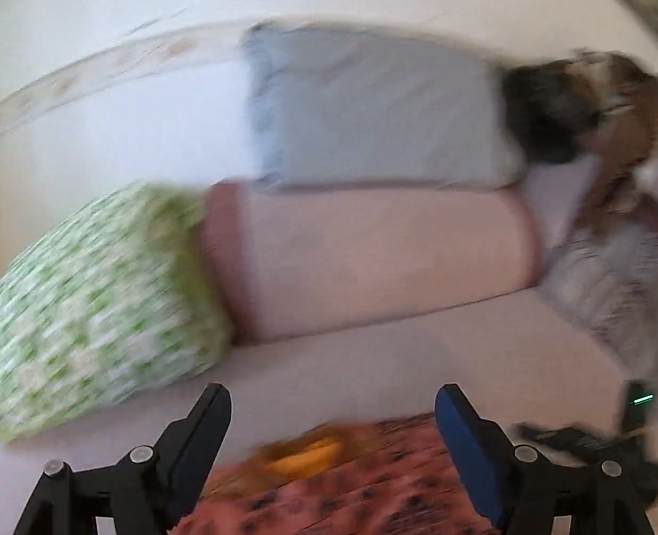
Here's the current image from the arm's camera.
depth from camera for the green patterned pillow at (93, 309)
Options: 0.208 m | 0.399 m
0.399 m
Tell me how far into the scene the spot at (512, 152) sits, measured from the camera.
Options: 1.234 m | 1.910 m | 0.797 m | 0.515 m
0.797 m
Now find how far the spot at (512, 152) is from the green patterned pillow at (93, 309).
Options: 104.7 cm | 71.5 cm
104.7 cm
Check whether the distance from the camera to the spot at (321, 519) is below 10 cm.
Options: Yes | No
No
